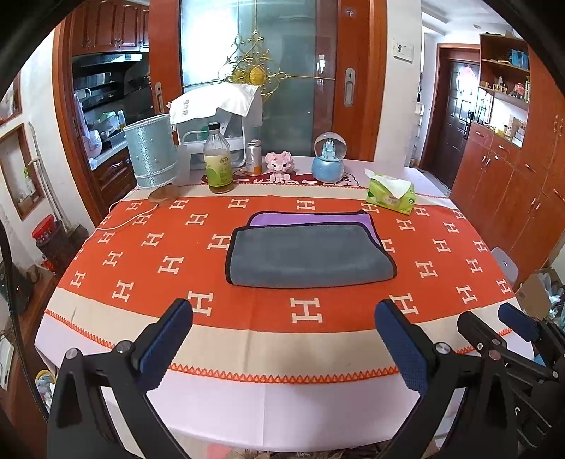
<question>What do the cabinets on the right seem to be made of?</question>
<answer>Reddish-brown wood</answer>
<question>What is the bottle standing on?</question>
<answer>A table covered with a patterned cloth</answer>
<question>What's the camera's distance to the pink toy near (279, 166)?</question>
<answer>Depth: 62.6 cm.</answer>
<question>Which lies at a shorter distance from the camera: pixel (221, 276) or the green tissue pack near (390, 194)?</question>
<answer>I'd say pixel (221, 276).</answer>
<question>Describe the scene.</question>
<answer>A table with a patterned cloth stands in a home, with a folded grey and purple cloth with dark edging lying in the middle. Along the far edge are a bottle, a tissue pack, a pink figurine, a blue rounded object and a tall pale blue container. Behind it are a glass-paneled door, a kitchen and wooden cabinets, and black gripper arms reach in from the bottom corners.</answer>
